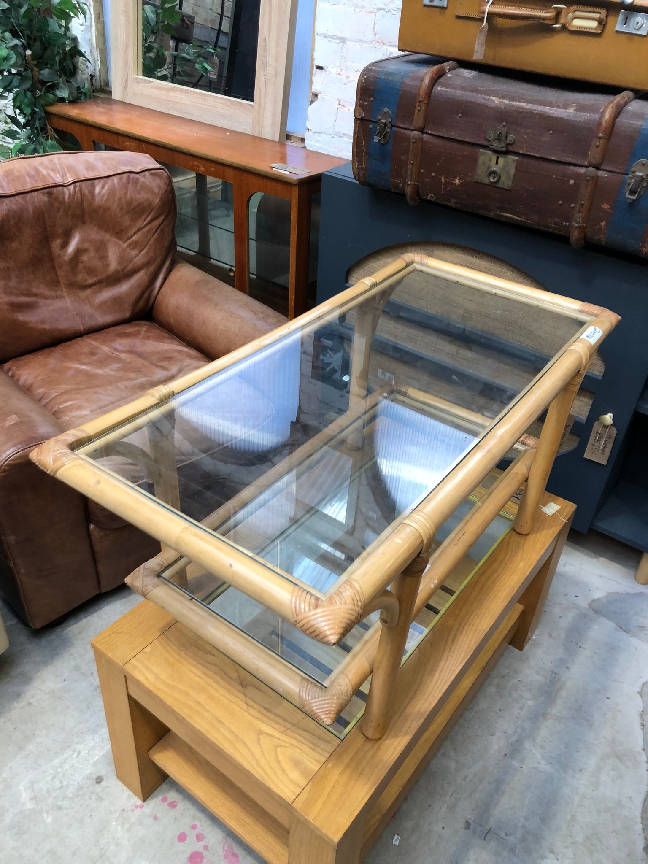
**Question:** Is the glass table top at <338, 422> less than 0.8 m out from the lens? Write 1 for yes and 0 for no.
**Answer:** 0

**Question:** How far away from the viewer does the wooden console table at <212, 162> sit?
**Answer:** About 2.59 m

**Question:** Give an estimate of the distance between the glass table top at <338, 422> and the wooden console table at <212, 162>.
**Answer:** About 1.12 m

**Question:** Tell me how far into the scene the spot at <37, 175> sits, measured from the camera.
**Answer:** About 2.23 m

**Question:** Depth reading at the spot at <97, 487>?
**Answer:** About 1.39 m

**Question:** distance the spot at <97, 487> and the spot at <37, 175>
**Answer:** About 1.12 m

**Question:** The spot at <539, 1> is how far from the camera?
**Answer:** About 1.85 m

